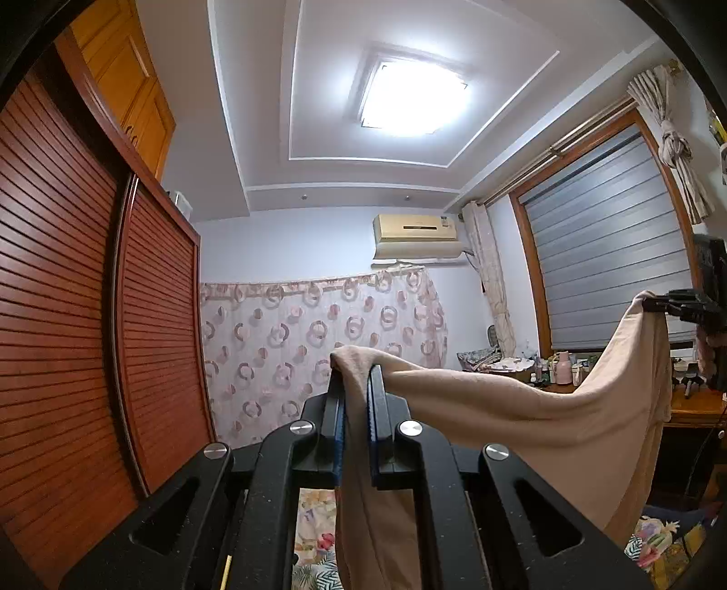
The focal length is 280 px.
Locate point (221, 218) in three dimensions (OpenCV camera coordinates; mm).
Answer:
(-1234, -805, 2255)

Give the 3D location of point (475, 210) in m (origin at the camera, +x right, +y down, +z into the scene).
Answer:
(1.188, -0.965, 2.525)

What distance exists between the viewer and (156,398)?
0.693 metres

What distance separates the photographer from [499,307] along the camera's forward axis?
240.4 centimetres

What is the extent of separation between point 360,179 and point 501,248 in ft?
4.812

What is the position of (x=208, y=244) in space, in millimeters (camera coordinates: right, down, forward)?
(-1321, -560, 2220)

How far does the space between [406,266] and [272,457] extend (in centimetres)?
258.1

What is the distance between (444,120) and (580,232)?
1306 mm

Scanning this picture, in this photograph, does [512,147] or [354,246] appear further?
[354,246]

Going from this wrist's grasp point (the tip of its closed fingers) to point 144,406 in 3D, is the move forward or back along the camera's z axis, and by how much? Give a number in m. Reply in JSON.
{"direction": "forward", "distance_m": 0.470}

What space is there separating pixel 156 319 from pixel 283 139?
1.463m

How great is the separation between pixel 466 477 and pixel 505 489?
14 millimetres

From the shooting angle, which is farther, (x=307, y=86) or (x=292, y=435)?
(x=307, y=86)

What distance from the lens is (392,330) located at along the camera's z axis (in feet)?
8.048

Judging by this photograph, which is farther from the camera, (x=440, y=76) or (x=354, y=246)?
(x=354, y=246)

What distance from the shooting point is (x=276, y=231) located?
237.6 cm

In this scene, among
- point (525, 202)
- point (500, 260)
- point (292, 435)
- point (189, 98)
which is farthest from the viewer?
point (500, 260)

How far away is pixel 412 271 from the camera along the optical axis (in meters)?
2.573

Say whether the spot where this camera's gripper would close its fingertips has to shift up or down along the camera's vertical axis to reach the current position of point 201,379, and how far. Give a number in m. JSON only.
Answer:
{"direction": "down", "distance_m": 0.312}

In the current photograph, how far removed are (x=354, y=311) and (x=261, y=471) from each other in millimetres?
2350

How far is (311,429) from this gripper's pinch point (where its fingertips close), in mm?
57

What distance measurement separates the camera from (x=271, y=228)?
2.368 m

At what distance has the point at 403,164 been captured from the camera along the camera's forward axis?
207.3cm

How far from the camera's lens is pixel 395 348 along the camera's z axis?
95.72 inches

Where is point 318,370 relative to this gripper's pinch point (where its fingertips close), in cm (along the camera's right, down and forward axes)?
(-31.4, 48.4, 212.4)

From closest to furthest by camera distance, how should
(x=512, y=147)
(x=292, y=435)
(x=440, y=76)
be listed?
(x=292, y=435) < (x=440, y=76) < (x=512, y=147)

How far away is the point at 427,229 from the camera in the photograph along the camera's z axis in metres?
2.508
